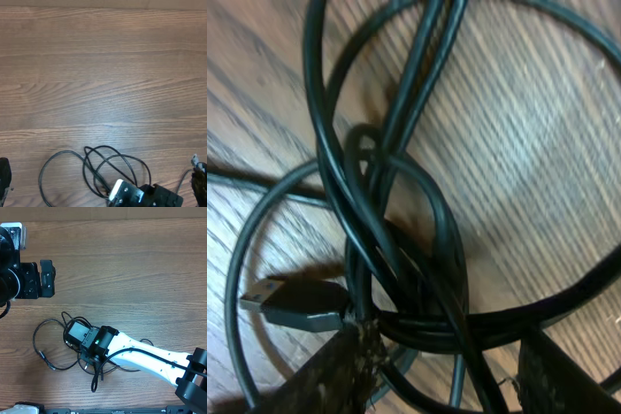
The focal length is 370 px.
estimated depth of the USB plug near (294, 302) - 0.131 m.
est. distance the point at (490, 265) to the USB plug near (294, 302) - 0.071 m.
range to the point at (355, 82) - 0.128 m.
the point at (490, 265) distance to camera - 0.141 m.
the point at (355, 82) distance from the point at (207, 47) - 0.048 m.
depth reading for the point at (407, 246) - 0.124 m.
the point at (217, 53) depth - 0.126 m.
